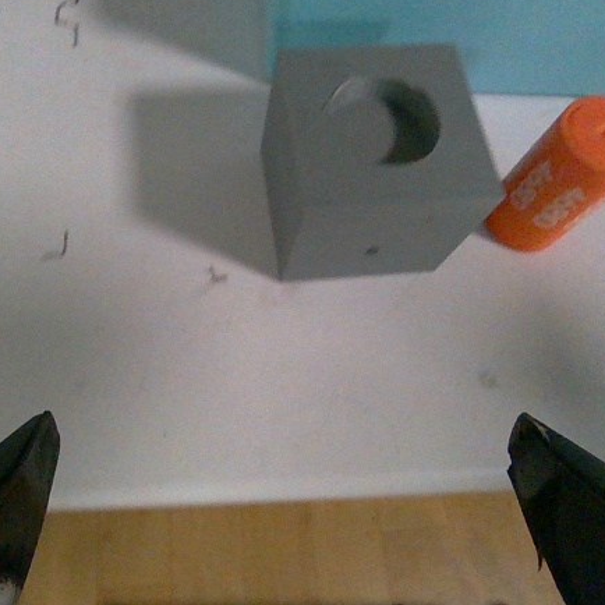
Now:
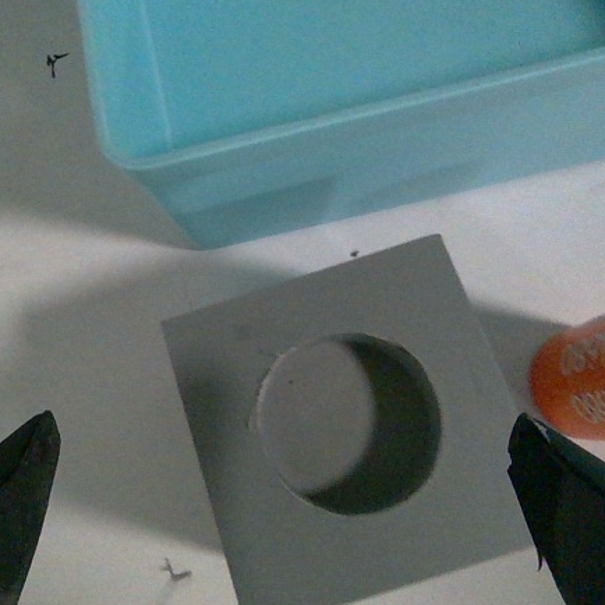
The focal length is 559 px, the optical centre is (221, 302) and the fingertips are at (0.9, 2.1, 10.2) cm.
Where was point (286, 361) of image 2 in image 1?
[351, 87]
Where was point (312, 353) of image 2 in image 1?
[364, 102]
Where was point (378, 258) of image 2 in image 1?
[415, 47]
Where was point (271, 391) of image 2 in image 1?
[337, 101]
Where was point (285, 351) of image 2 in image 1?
[351, 78]
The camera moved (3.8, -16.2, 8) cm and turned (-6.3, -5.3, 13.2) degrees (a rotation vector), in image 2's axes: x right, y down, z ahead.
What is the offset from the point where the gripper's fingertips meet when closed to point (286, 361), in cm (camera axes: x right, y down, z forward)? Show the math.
Same point in image 1: (351, 87)
Lens distortion: small
Corrected for the turn = (351, 87) rotated by (6.3, 5.3, -13.2) degrees = (350, -25)
Parallax in y = -25 - 361 = -386 px
Pixels from centre = -25 - 302 = -327 px
Depth = (focal length × move down - pixels from centre × move ahead) / parallax = (559 × (-16.2) - (-327) × 8) / (-386) = (-9055.8 - (-2616)) / (-386) = -6439.8 / (-386) = 16.7 cm
Right of the camera = (x - centre x) × depth / focal length = (286 - 221) × 16.7 / 559 = 1.9 cm
Down from the camera = (y - centre y) × depth / focal length = (361 - 302) × 16.7 / 559 = 1.8 cm
Offset = (right, down, depth) - fingertips = (1.9, 1.8, 16.7) - (0.9, 2.1, 10.2) = (1.0, -0.3, 6.5) cm
Would the fingertips close on that exact spot? no
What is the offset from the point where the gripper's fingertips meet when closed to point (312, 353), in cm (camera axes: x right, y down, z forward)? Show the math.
Same point in image 1: (364, 102)
Lens distortion: small
Corrected for the turn = (364, 102) rotated by (6.3, 5.3, -13.2) degrees = (368, -13)
Parallax in y = -13 - 353 = -366 px
Pixels from centre = -13 - 302 = -315 px
Depth = (focal length × move down - pixels from centre × move ahead) / parallax = (559 × (-16.2) - (-315) × 8) / (-366) = (-9055.8 - (-2520)) / (-366) = -6535.8 / (-366) = 17.9 cm
Right of the camera = (x - centre x) × depth / focal length = (312 - 221) × 17.9 / 559 = 2.9 cm
Down from the camera = (y - centre y) × depth / focal length = (353 - 302) × 17.9 / 559 = 1.6 cm
Offset = (right, down, depth) - fingertips = (2.9, 1.6, 17.9) - (0.9, 2.1, 10.2) = (2.0, -0.5, 7.7) cm
Would the fingertips close on that exact spot? no
